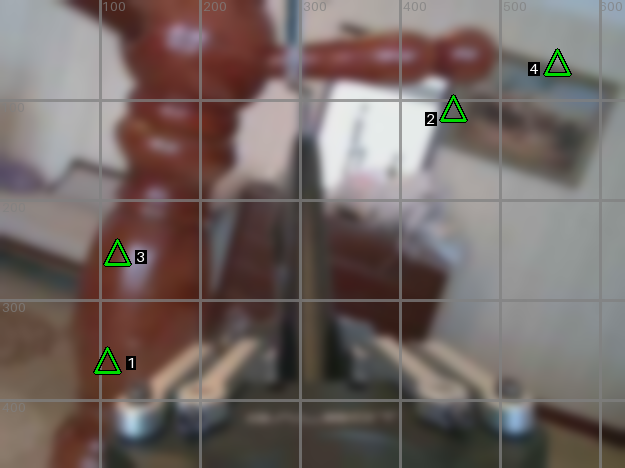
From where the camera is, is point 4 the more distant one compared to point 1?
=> yes
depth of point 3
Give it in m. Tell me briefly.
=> Around 0.32 m.
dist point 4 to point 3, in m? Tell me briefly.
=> Just about 3.35 m.
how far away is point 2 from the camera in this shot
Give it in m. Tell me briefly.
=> Approximately 3.24 m.
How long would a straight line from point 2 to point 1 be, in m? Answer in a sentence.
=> The distance is about 3.15 m.
